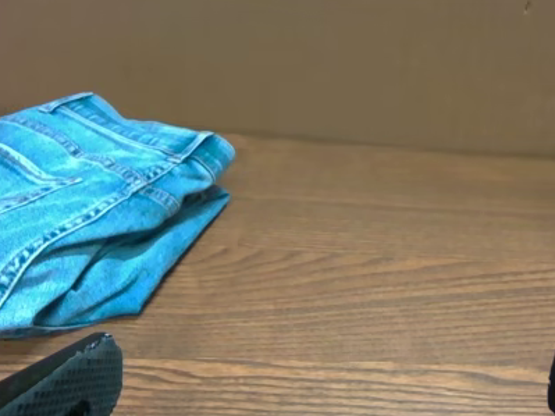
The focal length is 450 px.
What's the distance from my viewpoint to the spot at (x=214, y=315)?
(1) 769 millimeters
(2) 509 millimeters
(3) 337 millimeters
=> (3)
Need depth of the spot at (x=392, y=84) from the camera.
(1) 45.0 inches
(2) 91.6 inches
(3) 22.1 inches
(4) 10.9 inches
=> (3)
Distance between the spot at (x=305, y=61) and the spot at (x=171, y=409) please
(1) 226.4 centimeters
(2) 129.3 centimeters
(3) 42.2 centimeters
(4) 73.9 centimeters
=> (3)
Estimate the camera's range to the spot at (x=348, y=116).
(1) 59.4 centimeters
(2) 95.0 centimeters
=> (1)
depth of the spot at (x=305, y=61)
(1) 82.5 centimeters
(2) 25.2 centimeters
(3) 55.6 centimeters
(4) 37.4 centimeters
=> (3)
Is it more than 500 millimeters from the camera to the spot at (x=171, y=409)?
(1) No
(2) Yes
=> (1)
